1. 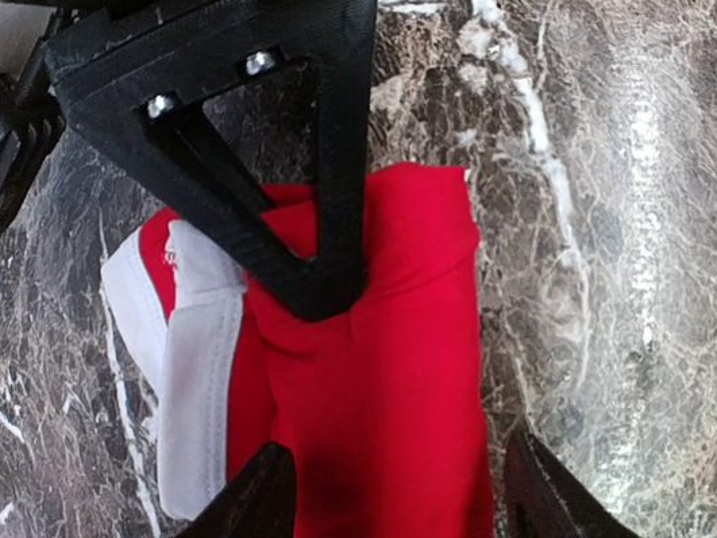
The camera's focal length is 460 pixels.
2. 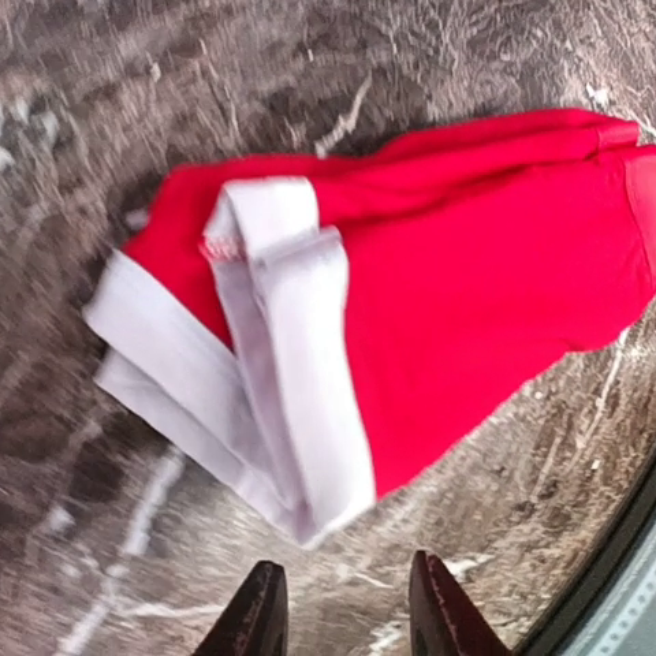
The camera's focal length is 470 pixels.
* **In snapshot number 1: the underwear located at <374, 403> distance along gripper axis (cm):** 1.0
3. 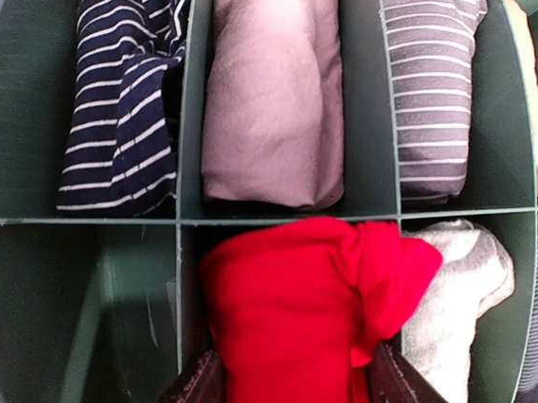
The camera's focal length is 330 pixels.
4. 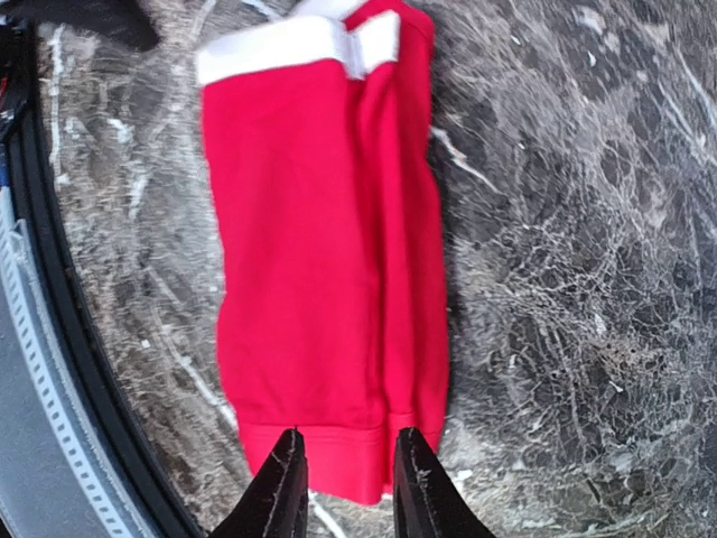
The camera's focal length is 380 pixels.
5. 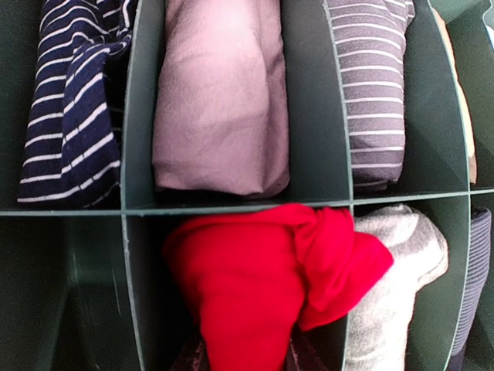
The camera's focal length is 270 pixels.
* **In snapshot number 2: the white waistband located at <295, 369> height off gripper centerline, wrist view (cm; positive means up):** +3.7
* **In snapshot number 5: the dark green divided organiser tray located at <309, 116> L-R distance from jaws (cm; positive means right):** +2.2
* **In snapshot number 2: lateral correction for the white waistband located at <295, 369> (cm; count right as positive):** -1.2
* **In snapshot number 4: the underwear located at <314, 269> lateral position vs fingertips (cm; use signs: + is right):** -1.3
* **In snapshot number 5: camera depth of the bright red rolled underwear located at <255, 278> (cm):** 6.4
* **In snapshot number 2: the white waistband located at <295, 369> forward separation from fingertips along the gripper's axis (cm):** 2.9
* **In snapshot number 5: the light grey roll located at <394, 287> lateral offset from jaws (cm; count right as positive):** +5.2
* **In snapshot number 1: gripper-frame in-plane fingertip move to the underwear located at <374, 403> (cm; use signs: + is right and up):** -0.6, +0.9
